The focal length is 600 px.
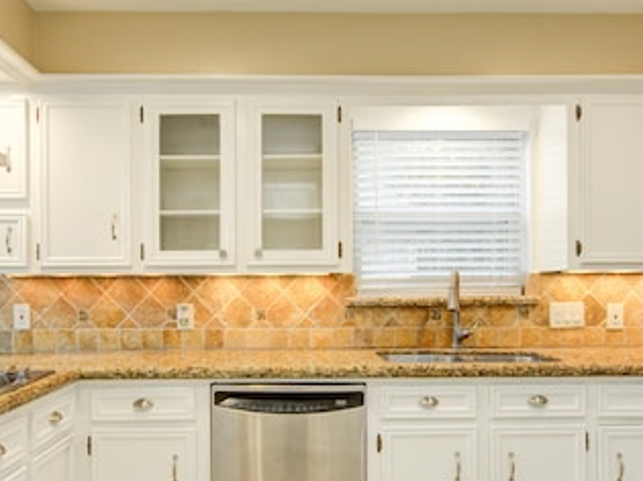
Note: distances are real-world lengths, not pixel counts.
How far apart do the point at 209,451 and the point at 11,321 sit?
4.33 ft

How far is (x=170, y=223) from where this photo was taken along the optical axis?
285 centimetres

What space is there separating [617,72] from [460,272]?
123 cm

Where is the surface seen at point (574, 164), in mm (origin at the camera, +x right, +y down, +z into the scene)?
(1187, -352, 2937)

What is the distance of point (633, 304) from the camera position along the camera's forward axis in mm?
3154

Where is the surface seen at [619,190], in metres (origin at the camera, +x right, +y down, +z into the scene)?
(1.39, -0.23, 2.92)

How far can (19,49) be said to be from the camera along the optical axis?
2802 mm

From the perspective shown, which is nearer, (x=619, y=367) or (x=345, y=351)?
(x=619, y=367)

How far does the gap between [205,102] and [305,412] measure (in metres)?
1.50

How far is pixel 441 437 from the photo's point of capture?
2.46 m

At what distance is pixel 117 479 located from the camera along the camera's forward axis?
240cm

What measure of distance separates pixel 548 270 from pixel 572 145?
0.61m

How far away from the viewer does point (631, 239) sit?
2906 mm

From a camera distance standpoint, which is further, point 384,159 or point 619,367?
point 384,159

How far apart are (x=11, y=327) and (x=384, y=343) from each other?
1.89 meters

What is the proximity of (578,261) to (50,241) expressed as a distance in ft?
8.13

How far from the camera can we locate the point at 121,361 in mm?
2599

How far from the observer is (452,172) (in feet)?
10.7

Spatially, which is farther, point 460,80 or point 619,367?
point 460,80

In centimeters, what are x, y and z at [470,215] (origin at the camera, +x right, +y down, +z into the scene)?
(78, -13, 324)

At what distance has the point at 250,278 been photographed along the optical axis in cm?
308
